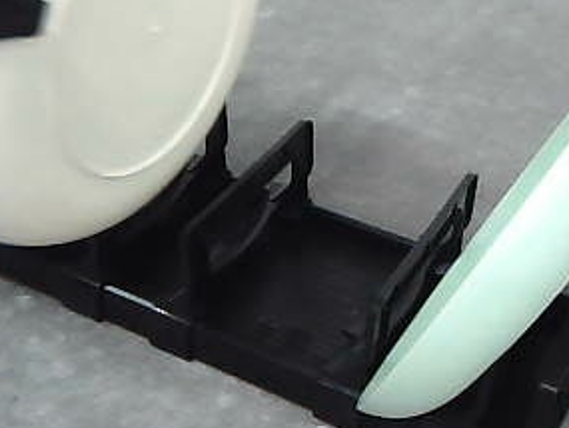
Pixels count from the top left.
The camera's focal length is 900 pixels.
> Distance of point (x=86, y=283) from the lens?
Seen from the camera, point (x=86, y=283) lies at a depth of 44.9 centimeters.
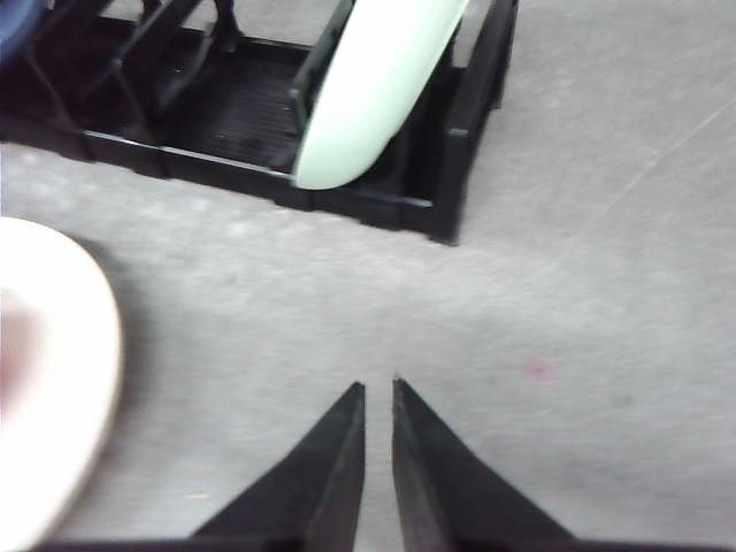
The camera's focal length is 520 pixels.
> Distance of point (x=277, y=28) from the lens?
Seen from the camera, point (x=277, y=28) lies at a depth of 38.0 centimeters.
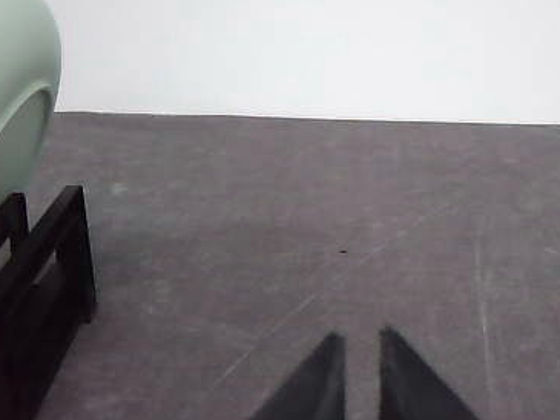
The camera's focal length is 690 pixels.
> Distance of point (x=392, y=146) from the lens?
Seen from the camera, point (x=392, y=146) lies at a depth of 66.5 centimeters.
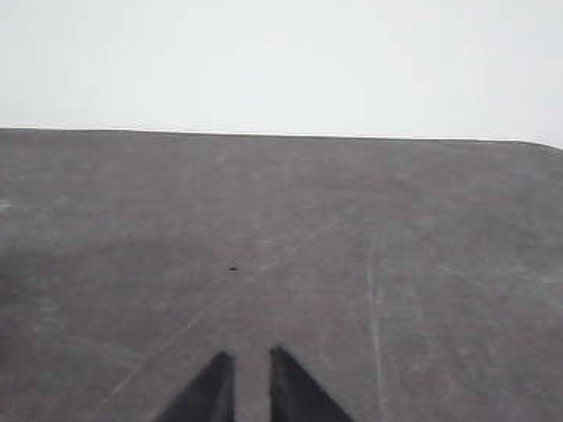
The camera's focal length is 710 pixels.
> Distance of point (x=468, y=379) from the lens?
Seen from the camera, point (x=468, y=379) lies at a depth of 38.6 centimeters.
